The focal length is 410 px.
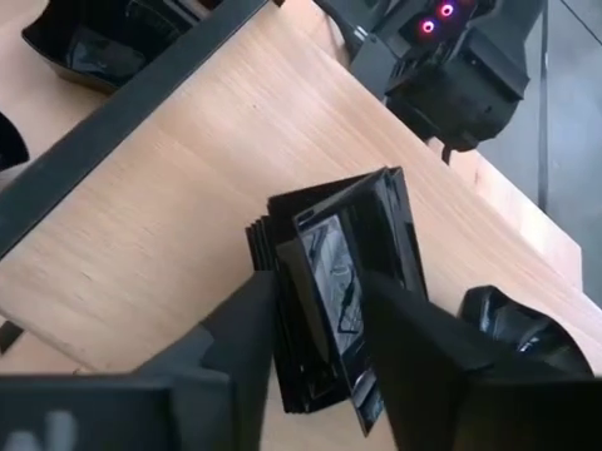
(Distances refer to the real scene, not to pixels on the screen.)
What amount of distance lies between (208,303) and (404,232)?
0.230 ft

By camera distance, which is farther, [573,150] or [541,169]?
[573,150]

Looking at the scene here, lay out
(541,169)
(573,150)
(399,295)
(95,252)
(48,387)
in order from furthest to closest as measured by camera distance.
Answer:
(573,150) → (541,169) → (95,252) → (399,295) → (48,387)

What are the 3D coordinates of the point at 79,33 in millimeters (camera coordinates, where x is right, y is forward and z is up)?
(-164, 291, 143)

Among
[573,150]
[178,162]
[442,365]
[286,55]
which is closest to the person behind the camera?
[442,365]

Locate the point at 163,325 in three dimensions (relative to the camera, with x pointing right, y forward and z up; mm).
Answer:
(-45, 131, -33)

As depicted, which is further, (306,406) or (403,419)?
(306,406)

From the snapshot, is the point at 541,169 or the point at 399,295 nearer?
the point at 399,295

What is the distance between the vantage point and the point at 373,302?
0.304 ft

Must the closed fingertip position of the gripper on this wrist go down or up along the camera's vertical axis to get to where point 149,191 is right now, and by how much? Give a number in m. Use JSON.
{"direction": "up", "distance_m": 0.030}

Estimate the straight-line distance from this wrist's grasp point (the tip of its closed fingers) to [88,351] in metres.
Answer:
0.069

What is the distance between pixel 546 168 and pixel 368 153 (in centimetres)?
270.6

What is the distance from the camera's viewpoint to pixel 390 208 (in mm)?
120

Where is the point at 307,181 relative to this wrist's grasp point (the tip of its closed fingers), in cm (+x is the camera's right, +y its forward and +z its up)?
(0.0, 7.9, 3.8)

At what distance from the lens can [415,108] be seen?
0.343 m

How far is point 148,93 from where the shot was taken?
0.388ft

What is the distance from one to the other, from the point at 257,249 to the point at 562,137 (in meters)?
3.217

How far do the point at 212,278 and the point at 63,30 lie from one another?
0.818 ft

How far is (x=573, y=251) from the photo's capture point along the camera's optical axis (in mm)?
619

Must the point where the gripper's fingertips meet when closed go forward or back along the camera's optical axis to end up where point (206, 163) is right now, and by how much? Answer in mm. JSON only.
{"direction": "forward", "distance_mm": 50}

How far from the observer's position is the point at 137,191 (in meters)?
0.140

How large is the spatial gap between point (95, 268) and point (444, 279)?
0.168 meters

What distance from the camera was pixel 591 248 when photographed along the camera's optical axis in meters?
2.466

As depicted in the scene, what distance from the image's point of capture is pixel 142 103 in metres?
0.116

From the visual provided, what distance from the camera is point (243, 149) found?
173 millimetres

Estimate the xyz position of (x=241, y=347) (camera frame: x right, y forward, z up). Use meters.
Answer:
(-0.010, 0.067, -0.020)

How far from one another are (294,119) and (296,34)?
5.5cm
